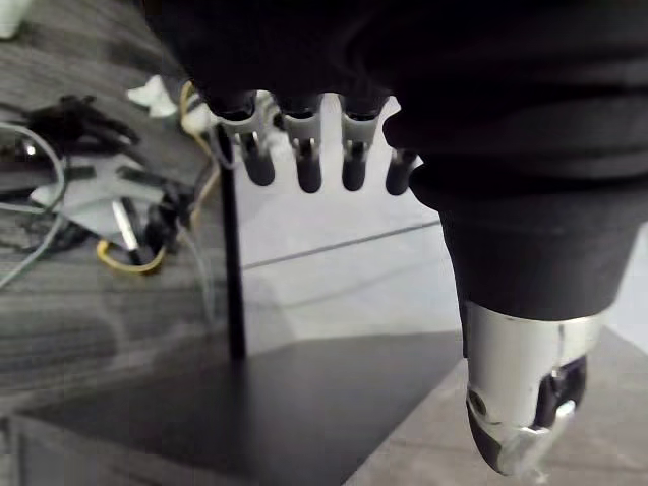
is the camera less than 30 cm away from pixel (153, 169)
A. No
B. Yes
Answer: A
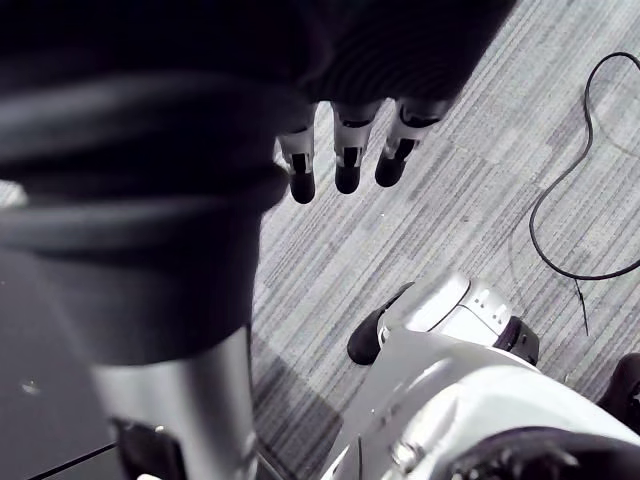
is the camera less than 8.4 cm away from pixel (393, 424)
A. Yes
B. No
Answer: B
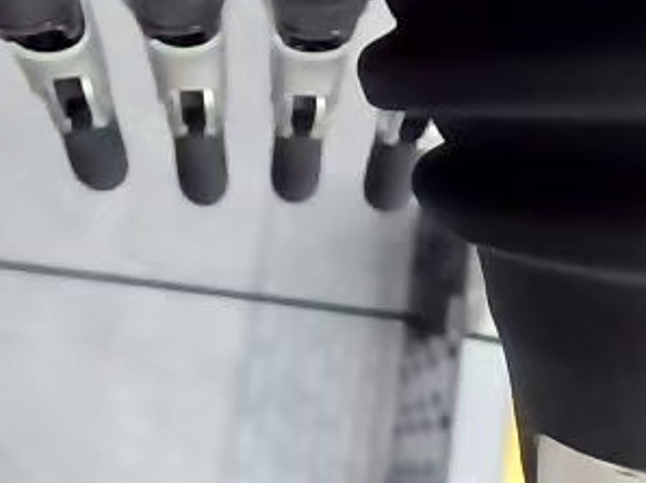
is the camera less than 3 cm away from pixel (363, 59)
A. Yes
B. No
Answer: B
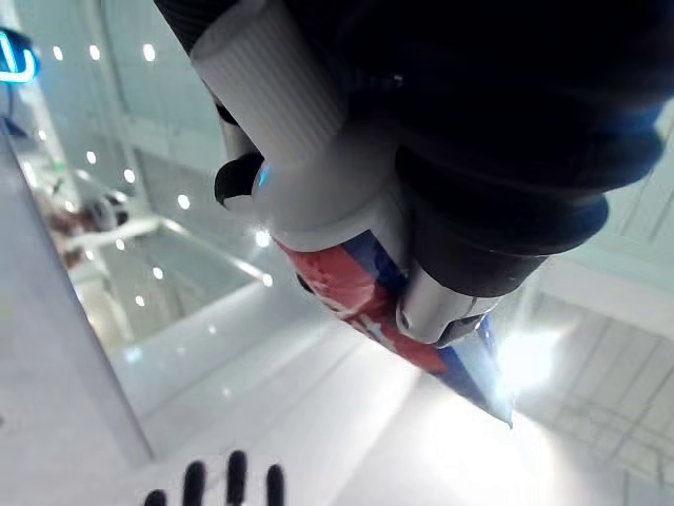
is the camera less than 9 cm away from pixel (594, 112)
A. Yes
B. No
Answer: A
